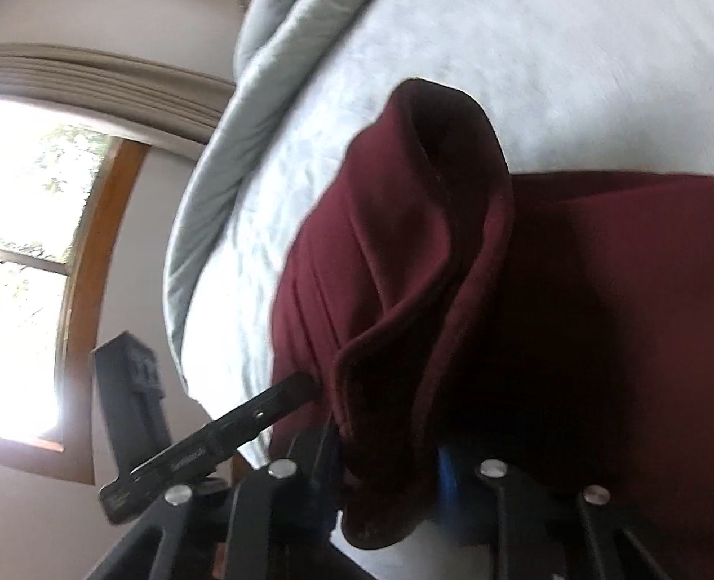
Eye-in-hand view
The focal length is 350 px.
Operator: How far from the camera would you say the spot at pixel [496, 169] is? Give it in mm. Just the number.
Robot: 120
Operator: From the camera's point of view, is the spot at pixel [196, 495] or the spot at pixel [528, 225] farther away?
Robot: spot at pixel [528, 225]
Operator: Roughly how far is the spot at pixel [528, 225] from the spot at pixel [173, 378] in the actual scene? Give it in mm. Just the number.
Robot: 1412
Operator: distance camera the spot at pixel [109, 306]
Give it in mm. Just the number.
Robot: 1102
